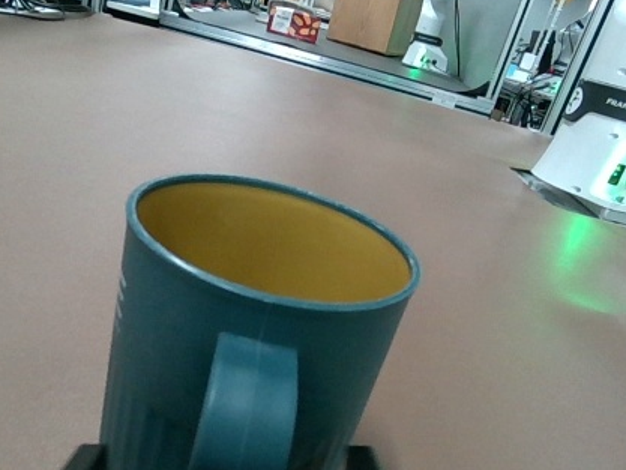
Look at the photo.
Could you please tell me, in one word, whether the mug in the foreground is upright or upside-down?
Upright
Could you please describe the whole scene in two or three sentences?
A dark teal mug with a yellow interior is in the foreground, above a plain pinkish-brown surface. White robotic equipment with green lights stands at the right and in the background, and a green glow reflects on the surface. Behind a metal frame at the top there are also a brown box and a small red patterned package.
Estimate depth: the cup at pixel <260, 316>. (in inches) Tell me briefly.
4.8 inches.
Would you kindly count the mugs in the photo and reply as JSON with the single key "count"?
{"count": 1}
